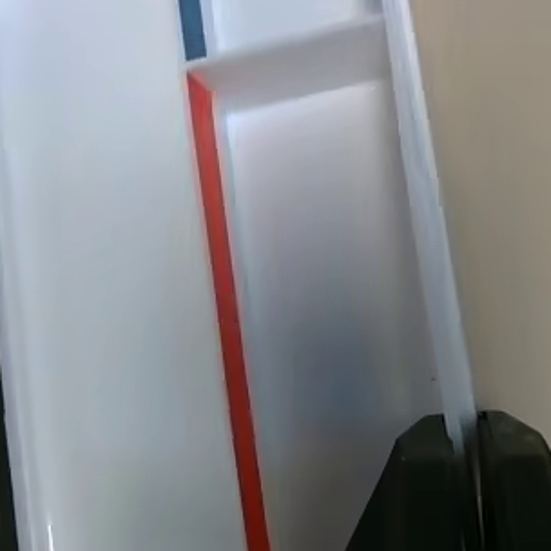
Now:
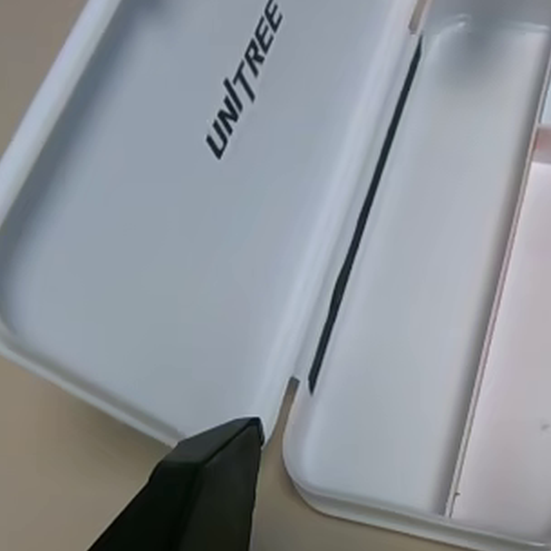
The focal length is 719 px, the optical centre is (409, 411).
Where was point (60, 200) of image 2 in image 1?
out of view
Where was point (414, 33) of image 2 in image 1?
out of view
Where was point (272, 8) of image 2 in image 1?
out of view
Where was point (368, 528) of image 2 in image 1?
out of view
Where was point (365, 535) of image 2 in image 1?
out of view
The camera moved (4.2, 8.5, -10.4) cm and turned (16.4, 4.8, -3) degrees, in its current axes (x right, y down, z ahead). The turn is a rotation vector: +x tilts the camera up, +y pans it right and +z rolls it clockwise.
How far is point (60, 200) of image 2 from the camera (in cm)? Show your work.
In image 1: out of view, so can't triangulate
Depth ≈ 13.9 cm
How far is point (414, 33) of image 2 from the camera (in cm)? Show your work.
In image 1: out of view, so can't triangulate
Depth ≈ 25.2 cm
